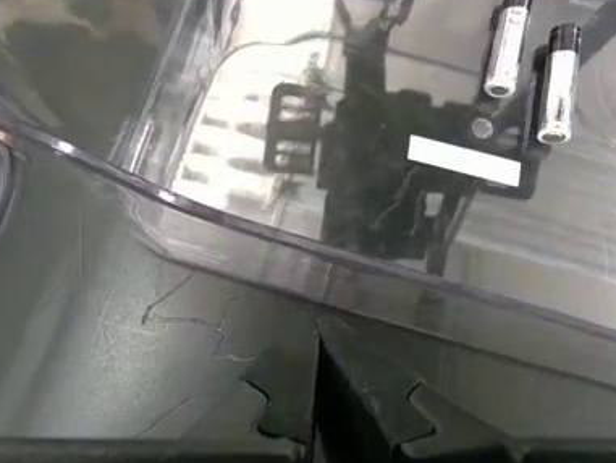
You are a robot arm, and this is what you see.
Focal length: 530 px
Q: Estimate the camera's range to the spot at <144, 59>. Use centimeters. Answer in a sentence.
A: The spot at <144, 59> sits 19.7 cm from the camera.
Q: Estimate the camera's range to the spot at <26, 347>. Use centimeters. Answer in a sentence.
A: The spot at <26, 347> sits 16.1 cm from the camera.
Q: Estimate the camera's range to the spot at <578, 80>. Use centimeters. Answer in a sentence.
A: The spot at <578, 80> sits 22.0 cm from the camera.
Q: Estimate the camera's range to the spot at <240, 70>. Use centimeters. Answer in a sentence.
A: The spot at <240, 70> sits 20.1 cm from the camera.
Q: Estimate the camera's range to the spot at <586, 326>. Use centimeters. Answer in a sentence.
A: The spot at <586, 326> sits 19.3 cm from the camera.
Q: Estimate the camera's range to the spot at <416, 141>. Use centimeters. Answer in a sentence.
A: The spot at <416, 141> sits 20.3 cm from the camera.
